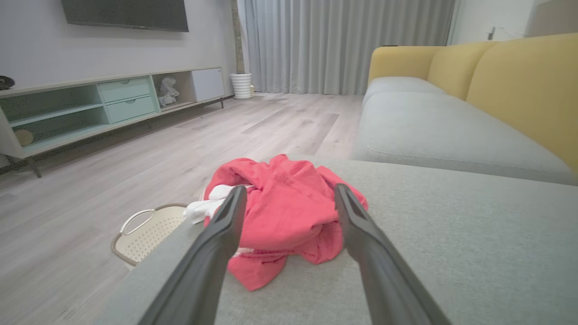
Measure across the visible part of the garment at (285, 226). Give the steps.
True size ≈ 19.5 cm
Edge pixels: (215, 171), (328, 260)
Size in pixels = √((328 - 215)² + (260 - 171)²) = 144 px
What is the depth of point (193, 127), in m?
2.116
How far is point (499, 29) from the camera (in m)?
1.599
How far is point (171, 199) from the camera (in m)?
1.040
